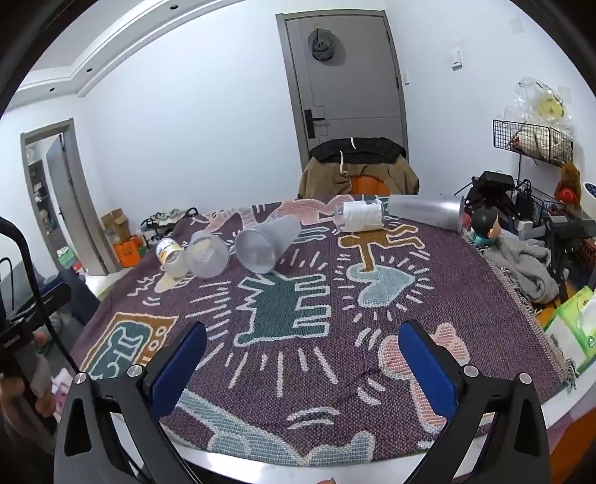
<question>the depth at the spot at (170, 212)? Tell me briefly.</question>
<answer>Roughly 1.984 metres.</answer>
<question>please estimate depth for the spot at (398, 247)
Tell me briefly.</question>
<answer>Roughly 0.416 metres.</answer>
<question>Which object, the spot at (257, 323) or the spot at (467, 171), has more distance to the camera? Answer in a sentence.</question>
<answer>I'd go with the spot at (467, 171).</answer>
<question>What's the camera's distance to the spot at (327, 206)? Tell me briefly.</question>
<answer>About 0.604 metres from the camera.</answer>
<question>Report the depth value at the spot at (446, 227). Tell me briefly.</question>
<answer>Close to 0.427 metres.</answer>
<question>So how far away from us is the spot at (244, 255) in this picture? Tell me briefly.</question>
<answer>Close to 0.410 metres.</answer>
